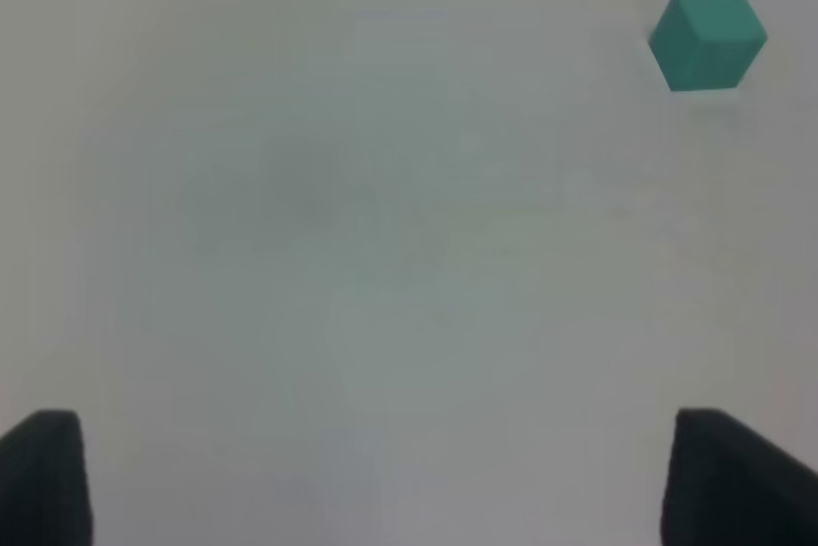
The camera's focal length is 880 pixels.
Input: How far forward is the teal cube seen at x=710, y=36, measured from the fingertips along where the gripper points in cm? No need to be exact.
Output: 37 cm
Input: Which way, and how far, should the hand shift sideways to be centered on the teal cube seen at x=710, y=36 in cm? No need to be exact.
Output: 18 cm to the right
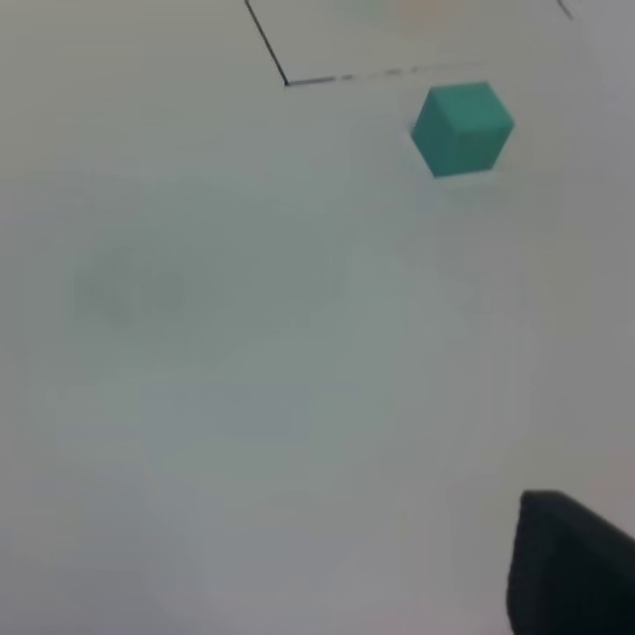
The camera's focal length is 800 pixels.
Input: How far forward is the teal cube, measured from the fingertips along where the gripper points in cm? No need to be exact.
Output: 38 cm
Input: Which way, and how far, should the hand shift sideways to be centered on the teal cube in cm? No need to be exact.
Output: 14 cm to the right
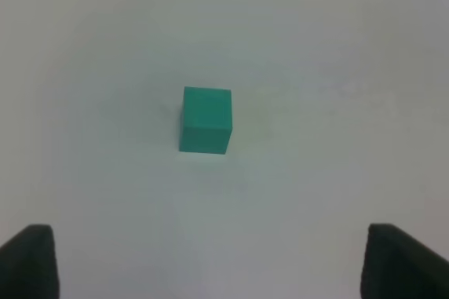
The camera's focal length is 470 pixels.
Input: How far forward is the teal block, measured from the fingertips along where the gripper points in cm? No need to be exact.
Output: 25 cm
